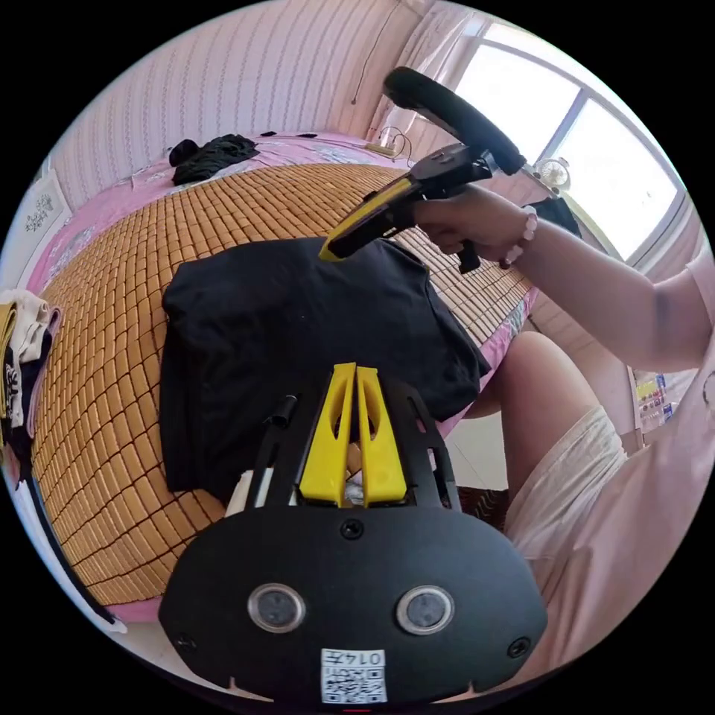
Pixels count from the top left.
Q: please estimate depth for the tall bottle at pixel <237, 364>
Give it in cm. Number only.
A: No tall bottle in this image.
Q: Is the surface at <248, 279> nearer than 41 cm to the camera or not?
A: Yes.
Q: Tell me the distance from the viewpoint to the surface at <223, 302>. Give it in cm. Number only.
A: 20.3
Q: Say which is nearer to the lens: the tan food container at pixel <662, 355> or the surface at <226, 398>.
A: No tan food container visible.
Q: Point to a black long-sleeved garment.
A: <297, 336>
